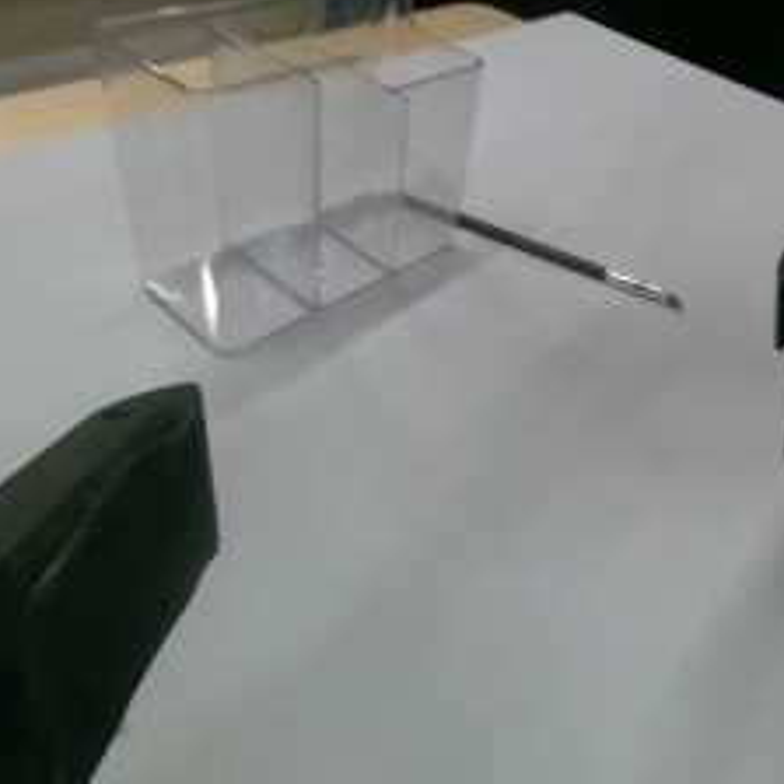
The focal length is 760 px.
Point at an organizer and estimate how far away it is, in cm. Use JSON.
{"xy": [292, 103], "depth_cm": 23.2}
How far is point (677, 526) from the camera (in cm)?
24.7
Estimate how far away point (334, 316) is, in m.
0.300
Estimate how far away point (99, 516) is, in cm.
6.8
